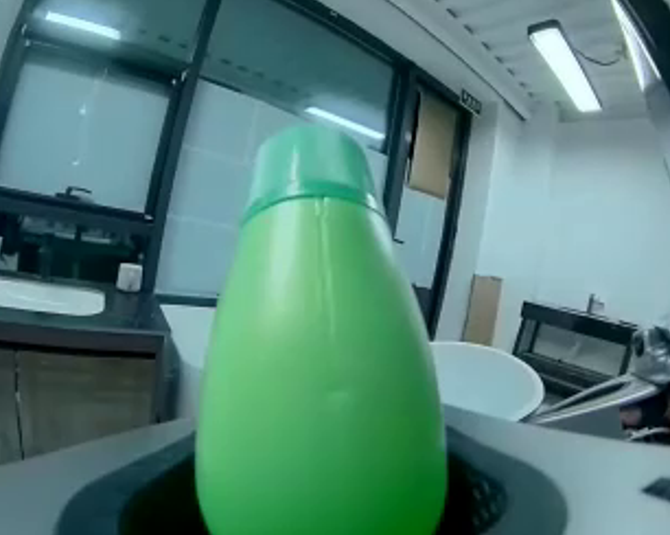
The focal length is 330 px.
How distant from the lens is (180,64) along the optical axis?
140.0 centimetres

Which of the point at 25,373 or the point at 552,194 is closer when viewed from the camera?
the point at 25,373

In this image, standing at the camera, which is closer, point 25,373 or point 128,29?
point 25,373

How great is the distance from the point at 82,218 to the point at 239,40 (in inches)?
52.83

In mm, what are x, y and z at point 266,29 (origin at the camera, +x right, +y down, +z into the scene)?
(-412, -1477, 1724)

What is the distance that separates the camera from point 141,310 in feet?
3.026

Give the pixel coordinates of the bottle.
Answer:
(327,406)

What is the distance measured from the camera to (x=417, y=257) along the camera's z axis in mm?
2867

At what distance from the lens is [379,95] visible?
2.367 metres

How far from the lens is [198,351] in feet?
3.810

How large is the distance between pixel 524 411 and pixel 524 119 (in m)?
3.106

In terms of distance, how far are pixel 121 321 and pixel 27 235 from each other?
102.4 cm

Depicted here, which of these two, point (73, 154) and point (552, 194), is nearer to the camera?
point (73, 154)

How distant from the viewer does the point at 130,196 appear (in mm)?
1465

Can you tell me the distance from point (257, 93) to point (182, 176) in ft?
2.241

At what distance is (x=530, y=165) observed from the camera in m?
3.018

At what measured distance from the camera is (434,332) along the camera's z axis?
10.305 feet

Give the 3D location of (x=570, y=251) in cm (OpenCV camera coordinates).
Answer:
(226.5, -12.0, 285.2)
